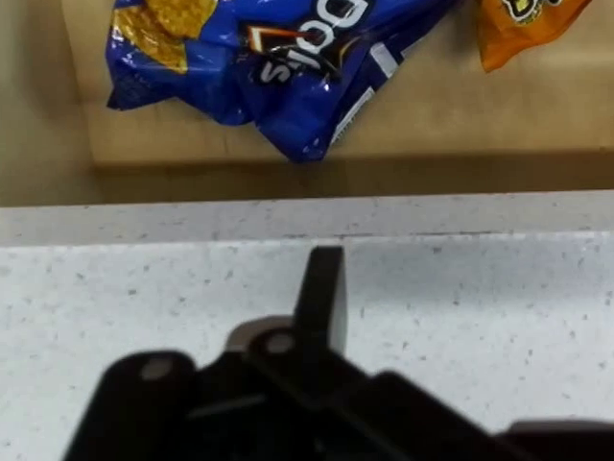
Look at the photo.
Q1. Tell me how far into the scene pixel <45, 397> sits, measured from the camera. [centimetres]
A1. 27.4 centimeters

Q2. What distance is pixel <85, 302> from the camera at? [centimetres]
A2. 25.4 centimeters

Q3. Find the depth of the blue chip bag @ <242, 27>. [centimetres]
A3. 29.7 centimeters

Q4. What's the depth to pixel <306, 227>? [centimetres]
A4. 24.2 centimeters

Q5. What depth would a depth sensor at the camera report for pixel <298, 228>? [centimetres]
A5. 24.2 centimeters

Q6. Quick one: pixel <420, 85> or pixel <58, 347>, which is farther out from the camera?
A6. pixel <420, 85>

